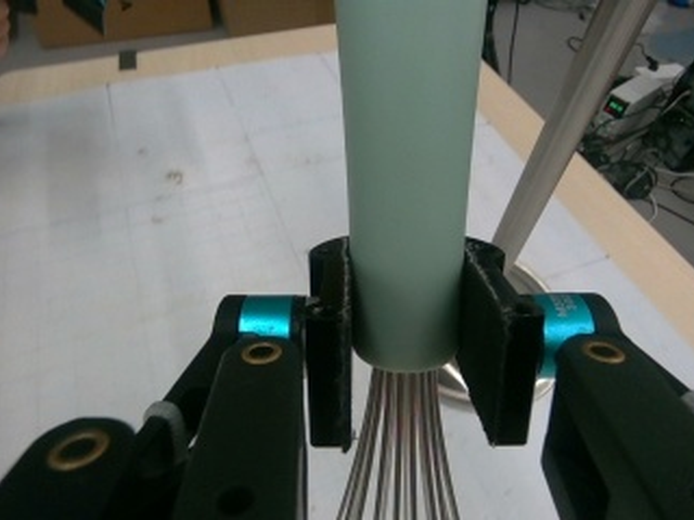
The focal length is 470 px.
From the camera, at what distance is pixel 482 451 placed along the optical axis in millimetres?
302

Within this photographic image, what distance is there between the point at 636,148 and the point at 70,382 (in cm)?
175.0

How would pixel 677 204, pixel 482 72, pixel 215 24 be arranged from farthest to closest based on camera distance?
pixel 215 24 → pixel 677 204 → pixel 482 72

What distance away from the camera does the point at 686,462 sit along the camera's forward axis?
0.158ft

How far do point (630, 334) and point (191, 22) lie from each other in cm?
194.7

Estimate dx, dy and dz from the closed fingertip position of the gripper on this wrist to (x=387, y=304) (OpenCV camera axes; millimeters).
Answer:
(-2, 2, -19)

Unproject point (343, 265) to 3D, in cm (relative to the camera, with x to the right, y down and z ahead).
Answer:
(-0.1, 0.1, 9.6)

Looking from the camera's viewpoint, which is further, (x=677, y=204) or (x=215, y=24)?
(x=215, y=24)

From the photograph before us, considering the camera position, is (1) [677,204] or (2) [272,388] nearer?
(2) [272,388]

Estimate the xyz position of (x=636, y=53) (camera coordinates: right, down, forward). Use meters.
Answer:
(1.266, -0.907, 2.029)

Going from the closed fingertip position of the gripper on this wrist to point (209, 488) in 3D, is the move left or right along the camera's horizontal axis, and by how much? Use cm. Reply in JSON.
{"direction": "left", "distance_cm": 2.4}

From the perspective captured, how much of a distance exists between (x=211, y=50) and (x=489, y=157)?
390 mm

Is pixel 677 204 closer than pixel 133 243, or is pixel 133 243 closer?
pixel 133 243

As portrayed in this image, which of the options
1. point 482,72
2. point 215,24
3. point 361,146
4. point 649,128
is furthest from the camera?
point 215,24

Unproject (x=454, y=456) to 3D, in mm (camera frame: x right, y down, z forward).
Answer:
(69, 126, 300)

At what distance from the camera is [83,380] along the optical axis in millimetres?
321

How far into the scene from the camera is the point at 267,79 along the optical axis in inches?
21.85

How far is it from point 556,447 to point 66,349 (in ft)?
1.147

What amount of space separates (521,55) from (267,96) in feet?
5.938

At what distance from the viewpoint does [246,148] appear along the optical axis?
0.477m

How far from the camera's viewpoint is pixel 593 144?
153.6 centimetres

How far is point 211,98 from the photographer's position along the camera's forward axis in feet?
1.724

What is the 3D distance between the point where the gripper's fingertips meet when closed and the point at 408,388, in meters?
0.025

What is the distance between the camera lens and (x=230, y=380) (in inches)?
2.43

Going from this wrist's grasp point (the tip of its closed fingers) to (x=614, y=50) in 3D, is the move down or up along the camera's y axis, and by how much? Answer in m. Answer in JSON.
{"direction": "up", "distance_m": 0.091}

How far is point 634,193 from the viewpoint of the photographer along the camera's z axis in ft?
4.701

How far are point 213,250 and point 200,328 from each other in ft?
0.243
